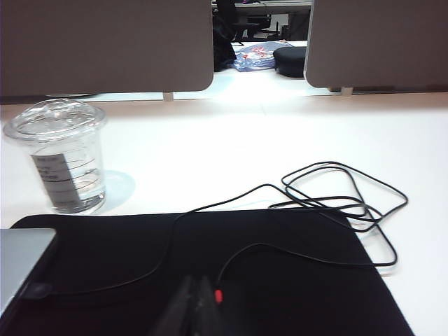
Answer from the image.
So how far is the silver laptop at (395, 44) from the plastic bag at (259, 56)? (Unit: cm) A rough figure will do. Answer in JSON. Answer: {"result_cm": 40}
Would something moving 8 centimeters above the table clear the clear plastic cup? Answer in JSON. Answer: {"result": false}
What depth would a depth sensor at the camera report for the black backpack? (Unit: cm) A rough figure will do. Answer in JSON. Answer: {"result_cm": 91}
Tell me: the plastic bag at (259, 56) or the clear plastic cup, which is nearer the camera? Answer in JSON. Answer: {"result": "clear plastic cup"}
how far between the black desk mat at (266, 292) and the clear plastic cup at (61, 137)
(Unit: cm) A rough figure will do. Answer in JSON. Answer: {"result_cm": 23}
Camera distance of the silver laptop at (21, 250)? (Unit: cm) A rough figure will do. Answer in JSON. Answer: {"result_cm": 28}
